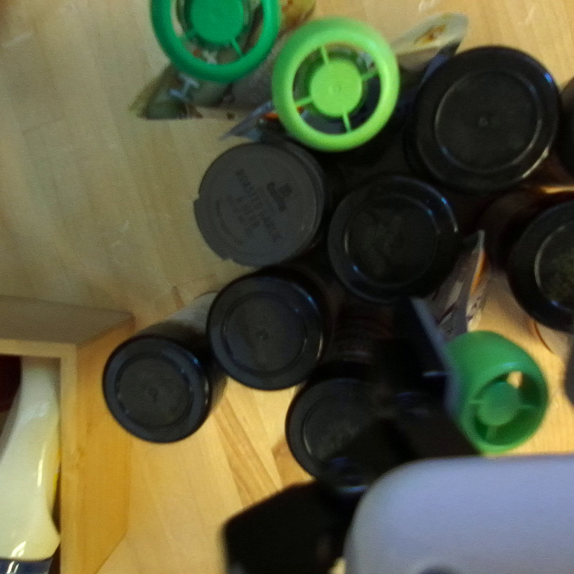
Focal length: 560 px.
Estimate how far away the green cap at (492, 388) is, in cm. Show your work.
True size ~ 3.2 cm
Endpoints: (456, 337), (528, 438)
Size in pixels = sqrt((528 - 456)**2 + (438 - 337)**2) = 124 px
Depth = focal length * true size / size in pixels = 560 * 3.2 / 124 = 14.5 cm
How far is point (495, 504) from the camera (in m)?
0.07
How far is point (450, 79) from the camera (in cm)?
16.8
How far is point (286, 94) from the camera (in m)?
0.13
